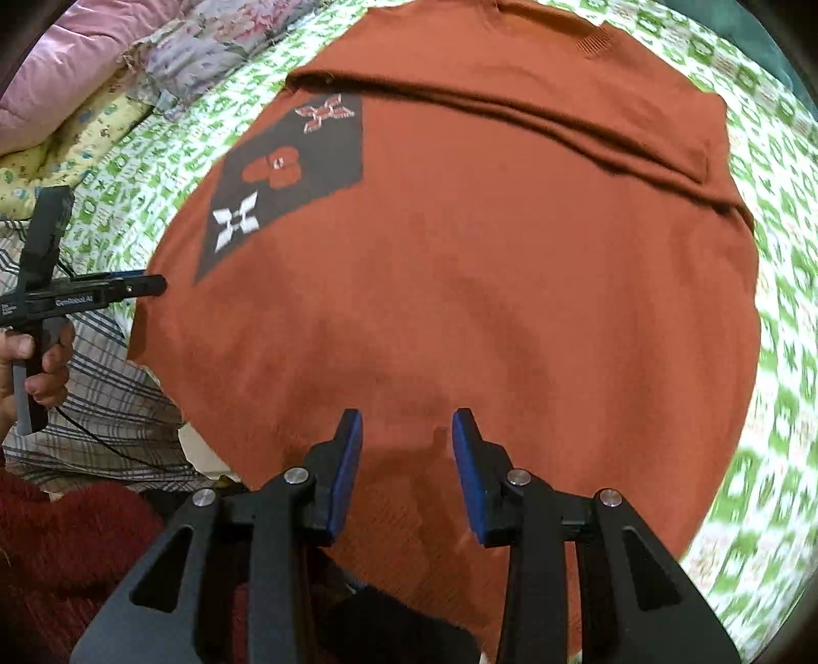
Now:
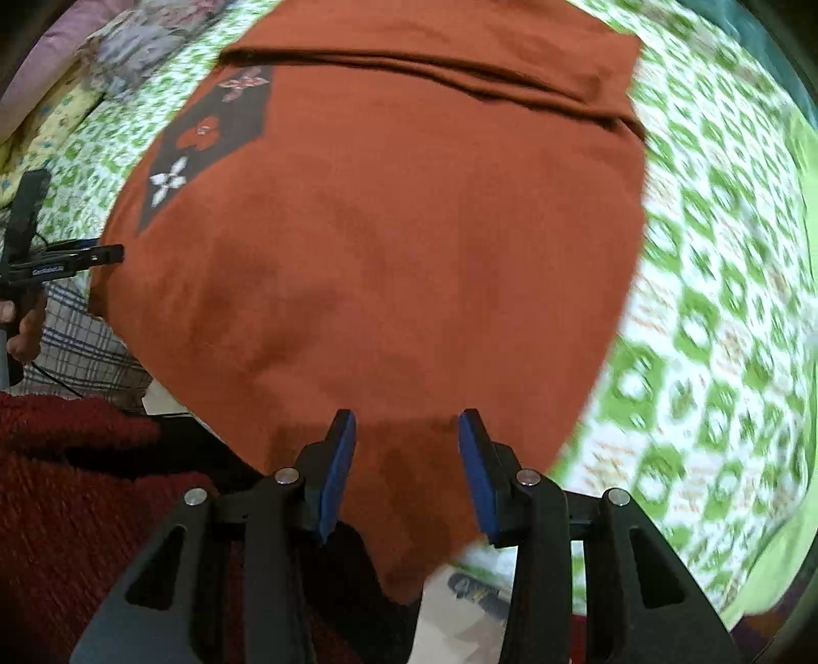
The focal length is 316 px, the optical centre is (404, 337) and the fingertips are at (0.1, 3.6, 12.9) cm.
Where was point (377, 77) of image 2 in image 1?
[490, 127]
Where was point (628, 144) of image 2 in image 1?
[743, 234]
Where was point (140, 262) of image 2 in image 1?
[200, 317]
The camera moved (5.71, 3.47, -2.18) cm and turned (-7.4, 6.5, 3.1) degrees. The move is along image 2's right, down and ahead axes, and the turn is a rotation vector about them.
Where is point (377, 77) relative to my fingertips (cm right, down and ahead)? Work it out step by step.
Match in image 1: (490, 127)
Lens distortion: too large to triangulate
Estimated depth ≈ 19.6 cm
Right of the camera ≈ -2.3 cm
Down from the camera ≈ -21.7 cm
Offset = (right, down, depth) − fingertips = (-2.3, -21.7, 19.6) − (0.1, 3.6, 12.9) = (-2.4, -25.3, 6.7) cm
Would the fingertips close on that exact spot? no
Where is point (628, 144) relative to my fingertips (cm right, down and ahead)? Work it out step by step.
Match in image 1: (743, 234)
Lens distortion: too large to triangulate
Estimated depth ≈ 14.4 cm
Right of the camera ≈ 15.3 cm
Down from the camera ≈ -13.2 cm
Offset = (right, down, depth) − fingertips = (15.3, -13.2, 14.4) − (0.1, 3.6, 12.9) = (15.2, -16.8, 1.5) cm
Would the fingertips close on that exact spot? no
